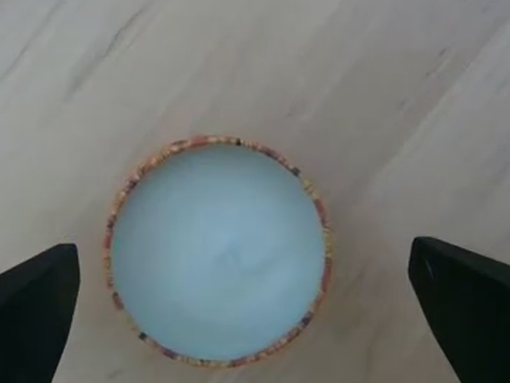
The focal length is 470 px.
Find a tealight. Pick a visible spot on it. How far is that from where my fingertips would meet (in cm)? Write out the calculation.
Where the fingertips would meet: at (241, 256), depth ≈ 11.0 cm
Tealight: at (219, 250), depth ≈ 12.3 cm
Forward = object depth - fingertip depth = 12.3 - 11.0 = 1.3 cm
Right of the fingertips ≈ -0.4 cm
Down from the fingertips ≈ 0.1 cm
Straight-line distance = √(forward² + right² + down²) = √(1.3² + (-0.4)² + 0.1²) = 1.4 cm
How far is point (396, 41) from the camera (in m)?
0.16
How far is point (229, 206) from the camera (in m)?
0.12
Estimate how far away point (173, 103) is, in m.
0.15
